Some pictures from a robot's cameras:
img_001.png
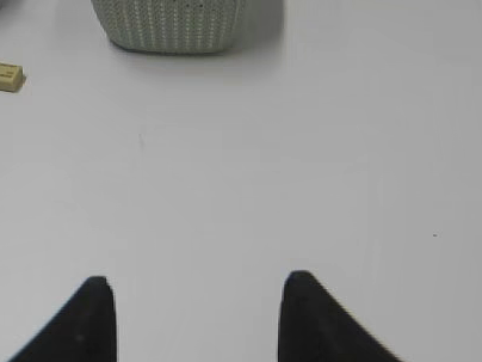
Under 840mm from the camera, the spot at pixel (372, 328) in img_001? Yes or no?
Yes
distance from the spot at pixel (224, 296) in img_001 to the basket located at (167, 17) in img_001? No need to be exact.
The estimated distance from the basket located at (167, 17) in img_001 to the spot at pixel (224, 296) in img_001 is 239mm.
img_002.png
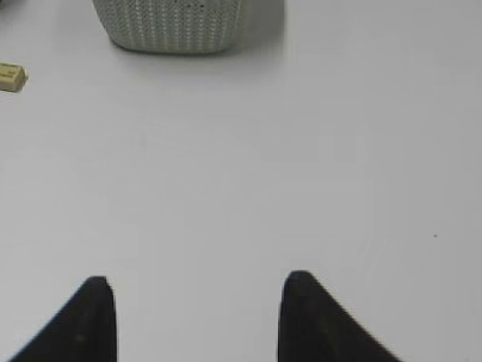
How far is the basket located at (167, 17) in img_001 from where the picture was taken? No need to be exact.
The basket located at (167, 17) in img_001 appears at a camera distance of 483mm.
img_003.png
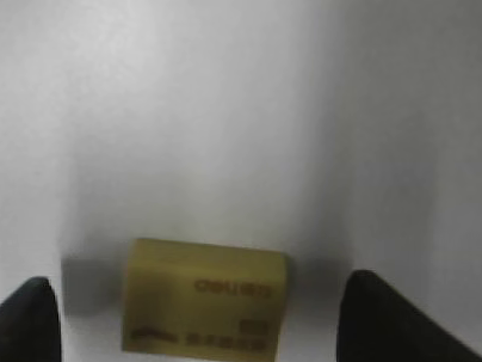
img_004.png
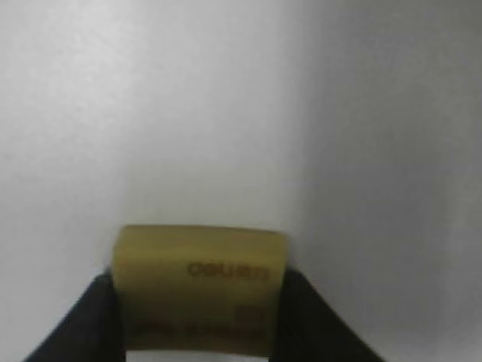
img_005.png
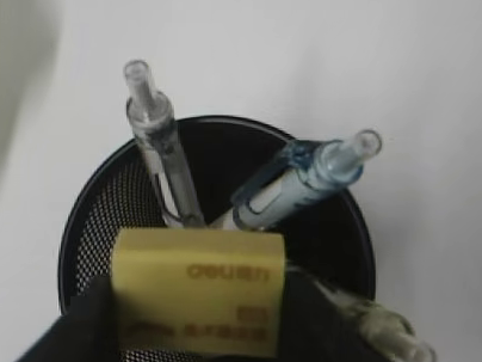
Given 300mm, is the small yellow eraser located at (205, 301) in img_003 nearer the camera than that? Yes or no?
Yes
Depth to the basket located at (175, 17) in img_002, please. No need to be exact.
The range from the camera to the basket located at (175, 17) in img_002 is 485mm.
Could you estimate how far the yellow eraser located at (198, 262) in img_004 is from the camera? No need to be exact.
The yellow eraser located at (198, 262) in img_004 sits 104mm from the camera.
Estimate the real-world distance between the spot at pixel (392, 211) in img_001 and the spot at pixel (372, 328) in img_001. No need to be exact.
Going straight from the spot at pixel (392, 211) in img_001 to the spot at pixel (372, 328) in img_001 covers 95mm.
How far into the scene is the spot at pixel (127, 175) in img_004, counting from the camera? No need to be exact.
The image puts the spot at pixel (127, 175) in img_004 at a depth of 105mm.
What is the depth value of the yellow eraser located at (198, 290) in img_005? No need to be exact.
In camera coordinates, the yellow eraser located at (198, 290) in img_005 has a depth of 106mm.
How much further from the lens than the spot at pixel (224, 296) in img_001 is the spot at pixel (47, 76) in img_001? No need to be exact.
The front-to-back separation from the spot at pixel (224, 296) in img_001 back to the spot at pixel (47, 76) in img_001 is 118mm.
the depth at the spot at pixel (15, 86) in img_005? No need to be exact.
Looking through the camera, the spot at pixel (15, 86) in img_005 is about 254mm away.
